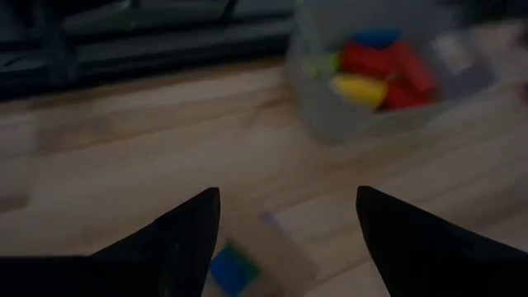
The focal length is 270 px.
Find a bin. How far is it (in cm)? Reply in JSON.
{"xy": [340, 120], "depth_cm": 25.9}
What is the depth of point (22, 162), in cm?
22.6
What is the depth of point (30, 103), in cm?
24.9
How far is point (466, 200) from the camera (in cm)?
30.1
